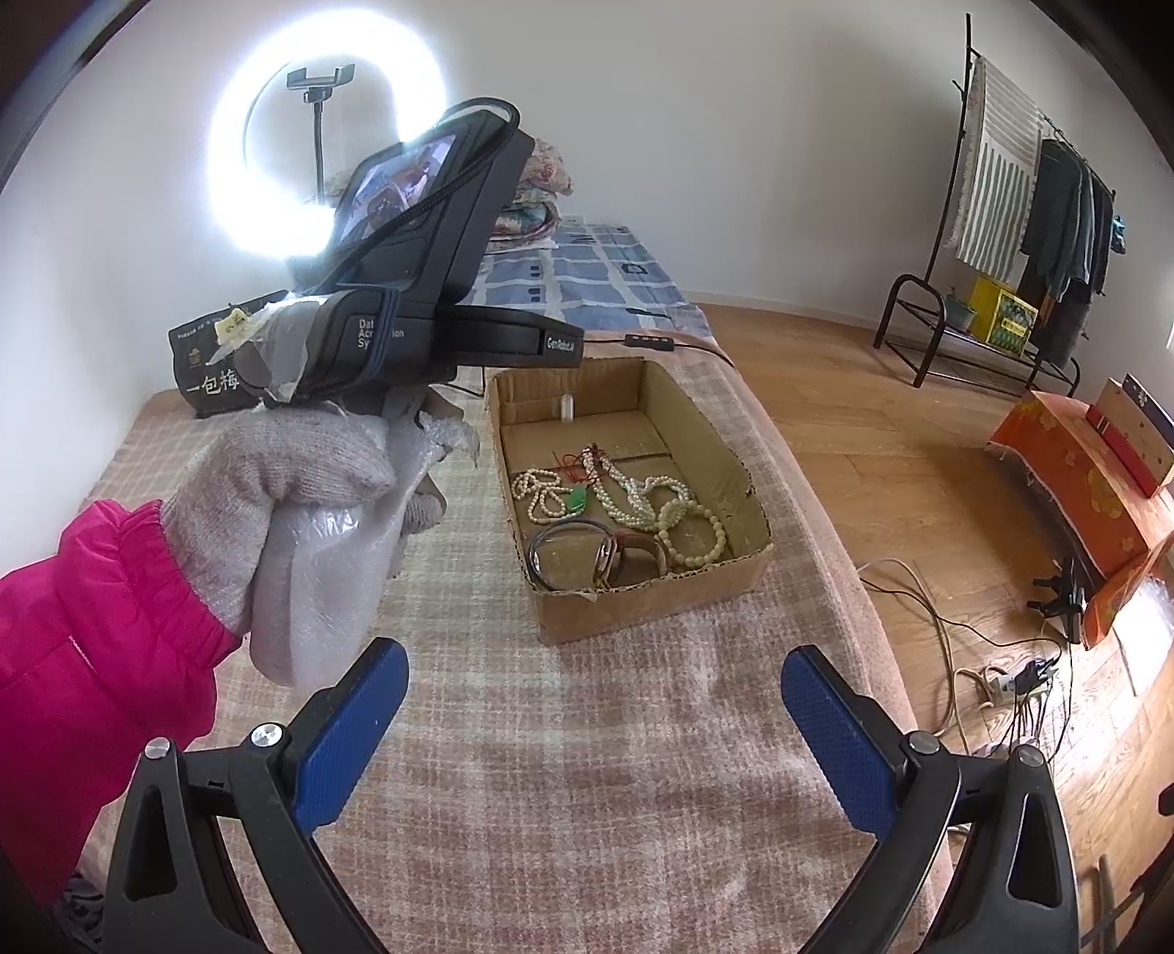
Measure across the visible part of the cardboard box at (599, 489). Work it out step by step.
Actual span ≈ 18.6 cm
Opposite edges: (509, 513), (733, 454)
Span in pixels = sqrt((733 - 509)^2 + (513 - 454)^2) = 232 px
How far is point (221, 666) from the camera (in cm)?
24.6
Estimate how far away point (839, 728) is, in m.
0.075
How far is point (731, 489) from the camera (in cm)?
34.5
